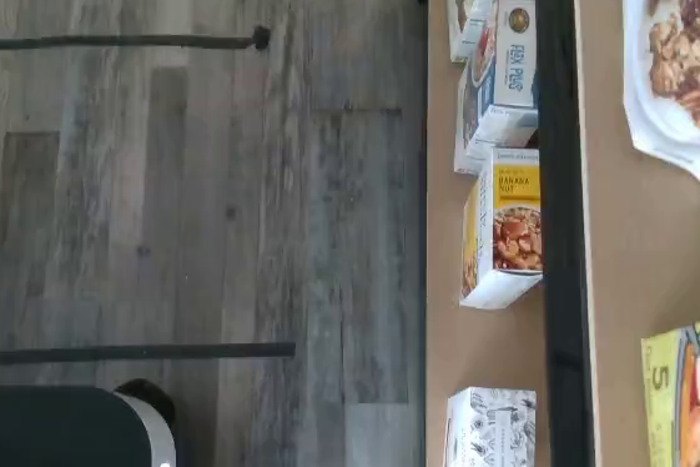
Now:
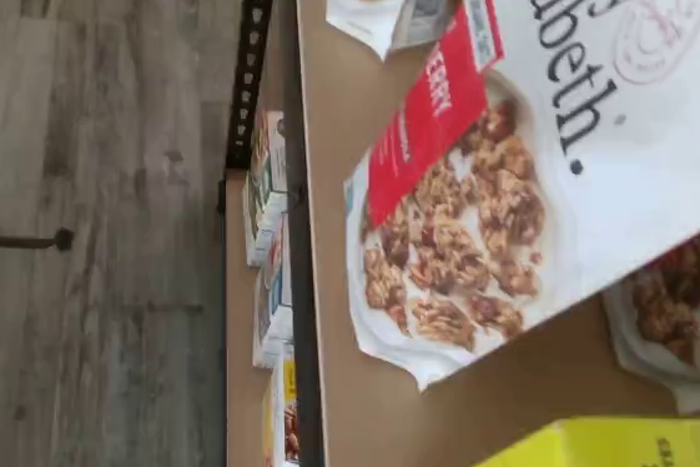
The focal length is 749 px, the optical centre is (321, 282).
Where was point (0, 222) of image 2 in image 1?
[200, 21]
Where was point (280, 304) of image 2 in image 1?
[491, 102]
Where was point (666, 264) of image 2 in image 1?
out of view
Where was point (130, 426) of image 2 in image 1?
[331, 228]
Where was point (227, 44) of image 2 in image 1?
out of view
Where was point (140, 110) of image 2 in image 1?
out of view
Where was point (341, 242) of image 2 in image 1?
[612, 17]
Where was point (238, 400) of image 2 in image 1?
[439, 206]
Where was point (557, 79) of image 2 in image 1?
out of view
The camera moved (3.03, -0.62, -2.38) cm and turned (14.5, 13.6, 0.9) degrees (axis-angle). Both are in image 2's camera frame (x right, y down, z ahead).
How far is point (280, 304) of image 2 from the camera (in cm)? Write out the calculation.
In image 1: (491, 102)
Lens distortion: small
With the camera's turn undone = (491, 102) rotated by (-14.5, -13.6, -0.9) degrees = (306, 297)
Shift in x = 306 - 280 = 26 px
Pixels from centre = 306 - 321 = -15 px
Depth = (focal length · move right - pixels from centre · move ahead) / shift = (749 · 3.03 - (-15) · (-2.38)) / 26 = (2269.47 - 35.7) / 26 = 2233.77 / 26 = 85.9 cm
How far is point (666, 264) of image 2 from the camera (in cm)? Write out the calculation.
In image 1: out of view, so can't triangulate
Estimated depth ≈ 33.8 cm
